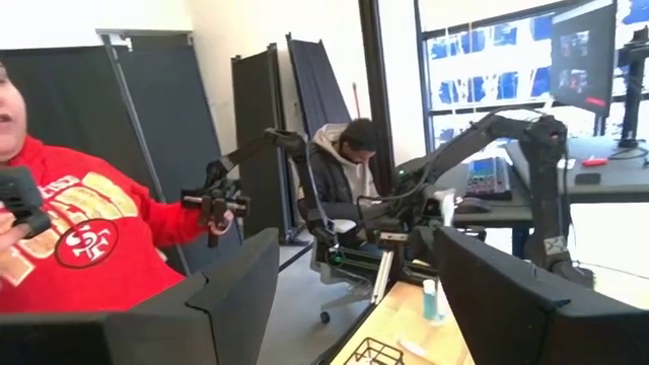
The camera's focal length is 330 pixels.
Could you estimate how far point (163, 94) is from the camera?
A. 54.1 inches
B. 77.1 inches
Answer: B
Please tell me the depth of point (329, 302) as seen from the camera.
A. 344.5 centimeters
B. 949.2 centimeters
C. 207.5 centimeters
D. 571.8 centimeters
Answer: C
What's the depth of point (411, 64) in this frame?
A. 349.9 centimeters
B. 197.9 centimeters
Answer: A
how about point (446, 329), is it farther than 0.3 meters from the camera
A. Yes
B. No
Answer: A
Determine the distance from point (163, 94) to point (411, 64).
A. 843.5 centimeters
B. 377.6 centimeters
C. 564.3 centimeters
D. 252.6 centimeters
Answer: D
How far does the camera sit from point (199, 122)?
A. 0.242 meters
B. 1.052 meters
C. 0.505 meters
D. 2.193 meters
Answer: D
